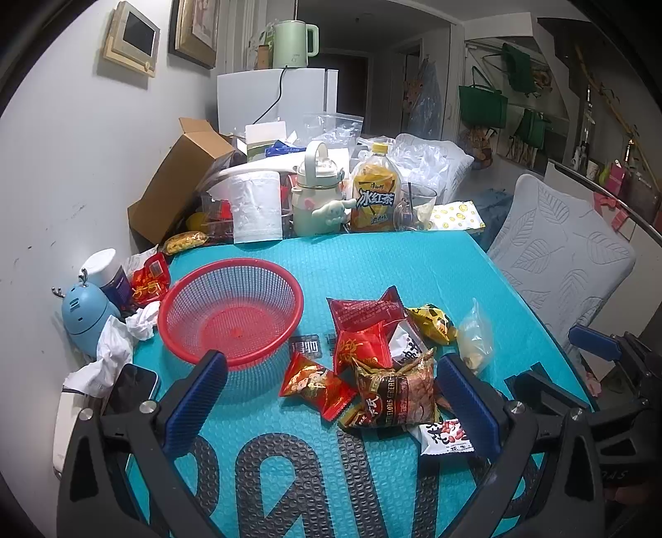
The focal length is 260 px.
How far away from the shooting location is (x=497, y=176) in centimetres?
180.4

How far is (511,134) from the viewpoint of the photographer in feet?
5.366

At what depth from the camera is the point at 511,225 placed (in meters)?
0.611

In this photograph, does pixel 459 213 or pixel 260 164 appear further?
pixel 459 213

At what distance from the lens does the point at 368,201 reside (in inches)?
18.81

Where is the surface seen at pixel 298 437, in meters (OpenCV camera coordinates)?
(-0.030, 0.153, 0.213)

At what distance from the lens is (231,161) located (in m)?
0.590

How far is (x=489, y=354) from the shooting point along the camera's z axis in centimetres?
26.1

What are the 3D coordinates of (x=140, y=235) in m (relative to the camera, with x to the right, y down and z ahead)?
(-0.428, -0.101, 0.454)

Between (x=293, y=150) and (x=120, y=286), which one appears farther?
(x=293, y=150)

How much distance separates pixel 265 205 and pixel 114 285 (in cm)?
29.2

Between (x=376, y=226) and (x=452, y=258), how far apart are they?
0.167 m

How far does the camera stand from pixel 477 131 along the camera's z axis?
1.557m

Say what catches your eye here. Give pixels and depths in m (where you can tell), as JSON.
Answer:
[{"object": "small red packet", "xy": [317, 383], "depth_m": 0.236}, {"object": "brown peanut bag", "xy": [397, 391], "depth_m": 0.198}, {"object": "red mesh basket", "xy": [230, 308]}]

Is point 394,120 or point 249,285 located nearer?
point 249,285

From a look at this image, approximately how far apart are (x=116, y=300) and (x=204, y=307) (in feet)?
0.507

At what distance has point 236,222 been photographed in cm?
43.9

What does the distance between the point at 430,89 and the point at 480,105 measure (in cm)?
51.1
